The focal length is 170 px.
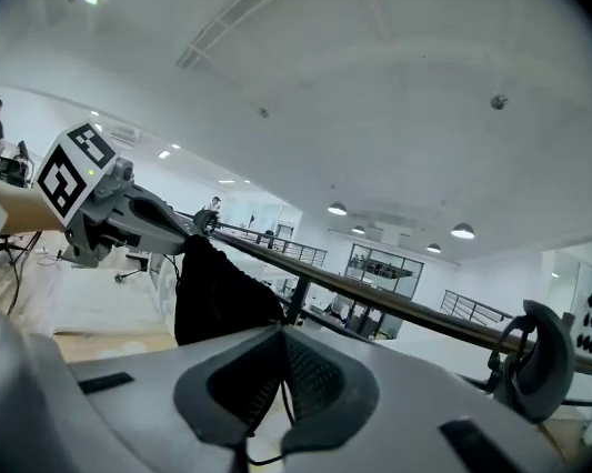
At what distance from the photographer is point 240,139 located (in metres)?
2.899

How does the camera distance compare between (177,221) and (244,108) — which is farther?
(244,108)

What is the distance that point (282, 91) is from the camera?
7.047ft

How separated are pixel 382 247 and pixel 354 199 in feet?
9.321

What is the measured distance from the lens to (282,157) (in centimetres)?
356.5

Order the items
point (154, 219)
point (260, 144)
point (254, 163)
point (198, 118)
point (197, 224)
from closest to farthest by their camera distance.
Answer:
point (154, 219) < point (197, 224) < point (198, 118) < point (260, 144) < point (254, 163)

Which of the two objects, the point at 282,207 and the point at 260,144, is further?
the point at 282,207

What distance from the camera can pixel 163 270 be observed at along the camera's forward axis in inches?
14.92

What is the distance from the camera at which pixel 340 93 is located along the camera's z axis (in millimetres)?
2145

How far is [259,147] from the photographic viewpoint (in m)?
3.186

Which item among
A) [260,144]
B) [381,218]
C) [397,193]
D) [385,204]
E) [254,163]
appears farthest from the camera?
[381,218]

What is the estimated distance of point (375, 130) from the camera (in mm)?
2647

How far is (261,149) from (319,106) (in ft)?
4.715

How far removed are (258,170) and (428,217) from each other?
5.234 metres

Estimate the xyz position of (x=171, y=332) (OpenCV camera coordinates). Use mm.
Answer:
(-346, 268, 357)

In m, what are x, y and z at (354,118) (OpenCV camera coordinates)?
(1.039, -2.053, 2.523)

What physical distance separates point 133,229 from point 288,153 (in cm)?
381.4

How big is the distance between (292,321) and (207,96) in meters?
3.124

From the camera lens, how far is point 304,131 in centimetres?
293.8

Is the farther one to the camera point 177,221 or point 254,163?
point 254,163

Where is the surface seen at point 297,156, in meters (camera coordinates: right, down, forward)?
(0.038, -1.815, 3.584)

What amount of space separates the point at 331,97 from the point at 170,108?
2.554 metres

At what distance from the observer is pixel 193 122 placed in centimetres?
227.5
